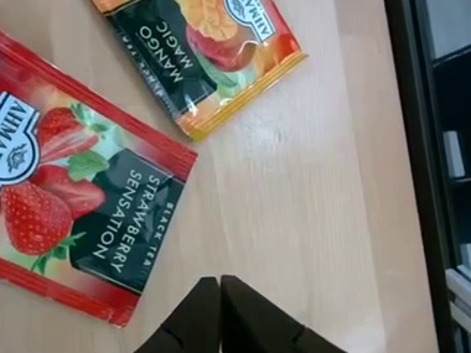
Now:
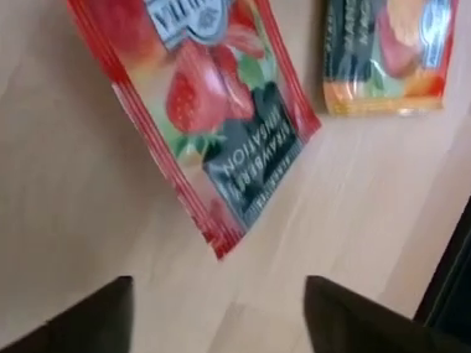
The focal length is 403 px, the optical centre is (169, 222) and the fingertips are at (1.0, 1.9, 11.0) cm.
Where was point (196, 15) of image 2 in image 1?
[3, 163]
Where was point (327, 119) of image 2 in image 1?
[199, 143]
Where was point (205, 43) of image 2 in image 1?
[22, 179]
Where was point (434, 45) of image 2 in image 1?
[257, 19]
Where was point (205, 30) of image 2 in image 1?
[17, 169]
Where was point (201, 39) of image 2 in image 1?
[16, 178]
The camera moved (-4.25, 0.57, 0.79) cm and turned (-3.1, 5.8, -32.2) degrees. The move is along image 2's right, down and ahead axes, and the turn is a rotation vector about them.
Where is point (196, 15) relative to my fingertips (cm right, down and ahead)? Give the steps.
Same point in image 1: (3, 163)
Lens distortion: small
With the camera's turn undone = (3, 163) rotated by (3.1, -5.8, 32.2) degrees = (20, 43)
Parallax in x = 20 - 196 = -176 px
Pixels from centre = 20 - 169 = -149 px
Depth = (focal length * move right - pixels from centre * move ahead) / parallax = (403 * (-4.25) - (-149) * 0.79) / (-176) = (-1712.75 - (-117.71)) / (-176) = -1595.04 / (-176) = 9.1 cm
Right of the camera = (x - centre x) * depth / focal length = (196 - 169) * 9.1 / 403 = 0.6 cm
Down from the camera = (y - centre y) * depth / focal length = (15 - 222) * 9.1 / 403 = -4.7 cm
Offset = (right, down, depth) - fingertips = (0.6, -4.7, 9.1) - (1.0, 1.9, 11.0) = (-0.4, -6.6, -1.9) cm
Would closing now pinch that exact spot? no
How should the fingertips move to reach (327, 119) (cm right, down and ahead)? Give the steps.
Same point in image 1: (199, 143)
Lens distortion: small
With the camera's turn undone = (199, 143) rotated by (3.1, -5.8, 32.2) degrees = (204, 139)
Parallax in x = 204 - 327 = -123 px
Pixels from centre = 204 - 169 = 35 px
Depth = (focal length * move right - pixels from centre * move ahead) / parallax = (403 * (-4.25) - 35 * 0.79) / (-123) = (-1712.75 - 27.65) / (-123) = -1740.4 / (-123) = 14.1 cm
Right of the camera = (x - centre x) * depth / focal length = (327 - 169) * 14.1 / 403 = 5.5 cm
Down from the camera = (y - centre y) * depth / focal length = (119 - 222) * 14.1 / 403 = -3.6 cm
Offset = (right, down, depth) - fingertips = (5.5, -3.6, 14.1) - (1.0, 1.9, 11.0) = (4.5, -5.5, 3.1) cm
Would closing now pinch that exact spot? no
